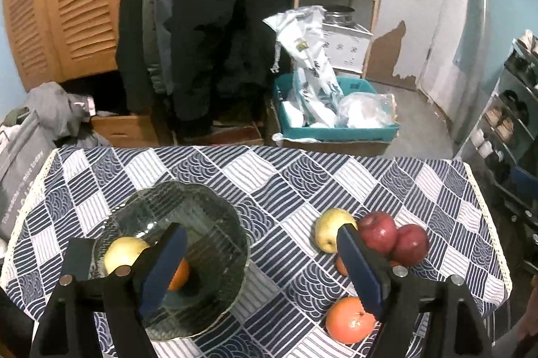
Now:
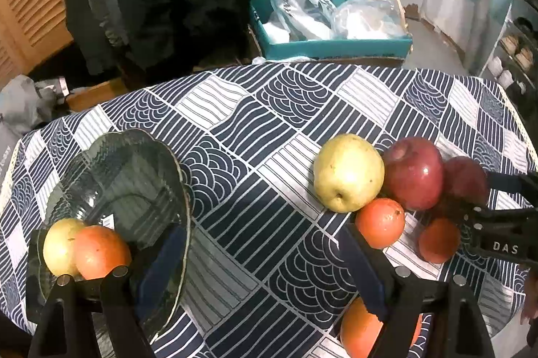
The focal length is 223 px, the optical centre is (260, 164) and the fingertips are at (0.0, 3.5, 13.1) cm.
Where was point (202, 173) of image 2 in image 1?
[245, 221]
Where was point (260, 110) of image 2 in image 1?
[283, 184]
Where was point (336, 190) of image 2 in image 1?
[328, 239]
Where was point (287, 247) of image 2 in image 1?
[296, 271]
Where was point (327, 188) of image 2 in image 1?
[322, 238]
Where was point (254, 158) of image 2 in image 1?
[279, 216]
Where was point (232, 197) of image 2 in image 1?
[265, 239]
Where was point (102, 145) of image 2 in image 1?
[164, 188]
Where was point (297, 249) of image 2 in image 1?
[301, 272]
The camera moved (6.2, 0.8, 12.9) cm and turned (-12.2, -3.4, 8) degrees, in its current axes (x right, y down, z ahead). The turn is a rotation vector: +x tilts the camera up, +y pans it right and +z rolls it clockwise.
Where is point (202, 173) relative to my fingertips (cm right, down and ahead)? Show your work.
Same point in image 1: (245, 221)
Lens distortion: small
With the camera's turn undone = (245, 221) rotated by (12.2, 3.4, -8) degrees = (263, 173)
Shift in x = 263 - 202 = 61 px
Pixels from centre = 263 - 260 = 3 px
Depth = (focal length * move right - pixels from centre * move ahead) / shift = (223 * 6.2 - 3 * 12.9) / 61 = (1382.6 - 38.7) / 61 = 1343.9 / 61 = 22.0 cm
Right of the camera: about -5.9 cm
Down from the camera: about 0.8 cm
From the fingertips = (right, down, depth) - fingertips = (-5.9, 0.8, 22.0) - (0.0, 3.5, 13.1) = (-5.9, -2.7, 8.9) cm
Is that point where the fingertips would close? no
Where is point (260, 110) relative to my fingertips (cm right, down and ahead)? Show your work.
Same point in image 1: (283, 184)
Lens distortion: small
With the camera's turn undone = (283, 184) rotated by (12.2, 3.4, -8) degrees = (296, 132)
Shift in x = 296 - 260 = 36 px
Pixels from centre = 296 - 260 = 36 px
Depth = (focal length * move right - pixels from centre * move ahead) / shift = (223 * 6.2 - 36 * 12.9) / 36 = (1382.6 - 464.4) / 36 = 918.2 / 36 = 25.5 cm
Right of the camera = (x - centre x) * depth / focal length = (260 - 260) * 25.5 / 223 = 0.0 cm
Down from the camera = (y - centre y) * depth / focal length = (110 - 164) * 25.5 / 223 = -6.2 cm
From the fingertips = (right, down, depth) - fingertips = (0.0, -6.2, 25.5) - (0.0, 3.5, 13.1) = (0.0, -9.7, 12.4) cm
Is that point where the fingertips would close? no
